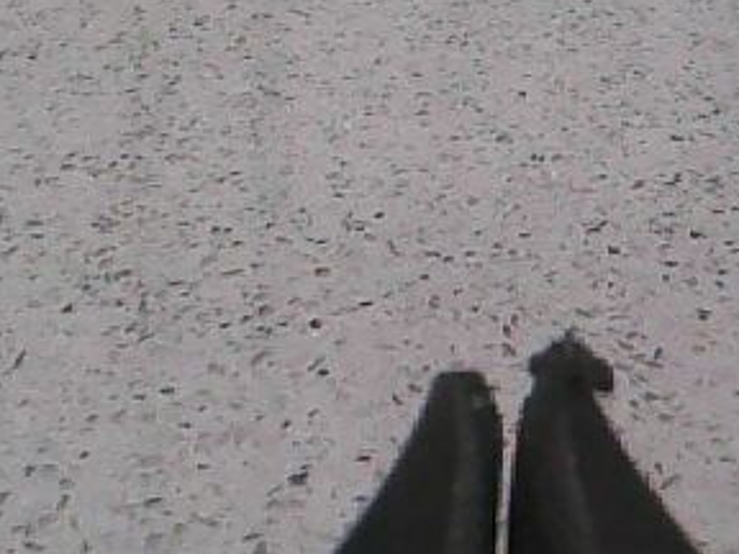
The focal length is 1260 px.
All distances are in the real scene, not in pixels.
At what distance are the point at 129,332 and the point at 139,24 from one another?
0.367 feet

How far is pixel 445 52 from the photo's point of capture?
0.293 m

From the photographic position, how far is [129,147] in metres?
0.260

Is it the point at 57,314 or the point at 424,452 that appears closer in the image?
the point at 424,452

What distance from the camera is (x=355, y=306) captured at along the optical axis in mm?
220

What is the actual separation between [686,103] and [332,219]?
0.290ft

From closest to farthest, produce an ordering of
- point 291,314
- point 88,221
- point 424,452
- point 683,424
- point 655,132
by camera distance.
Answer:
point 424,452 → point 683,424 → point 291,314 → point 88,221 → point 655,132

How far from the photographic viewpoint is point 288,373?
0.683ft

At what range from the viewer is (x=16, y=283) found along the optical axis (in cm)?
22.7

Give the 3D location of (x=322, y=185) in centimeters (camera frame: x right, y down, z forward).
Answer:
(-0.9, -1.8, 24.9)

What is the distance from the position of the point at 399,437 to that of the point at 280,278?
4.3 centimetres

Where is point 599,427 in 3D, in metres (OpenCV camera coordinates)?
(0.018, 0.012, 0.101)

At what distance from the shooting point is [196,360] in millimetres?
211

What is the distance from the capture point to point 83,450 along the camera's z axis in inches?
7.74

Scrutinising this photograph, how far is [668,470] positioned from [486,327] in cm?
4.1

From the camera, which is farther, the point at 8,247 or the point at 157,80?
the point at 157,80

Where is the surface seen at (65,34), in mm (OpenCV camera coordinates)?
(-70, -56, 299)

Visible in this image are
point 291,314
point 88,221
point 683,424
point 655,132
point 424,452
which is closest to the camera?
point 424,452

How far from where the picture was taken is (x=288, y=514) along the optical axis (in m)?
0.186

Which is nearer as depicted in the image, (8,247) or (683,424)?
(683,424)

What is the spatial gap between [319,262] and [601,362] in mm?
54

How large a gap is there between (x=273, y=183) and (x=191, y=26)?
0.071 meters

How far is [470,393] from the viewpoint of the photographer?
0.107 m
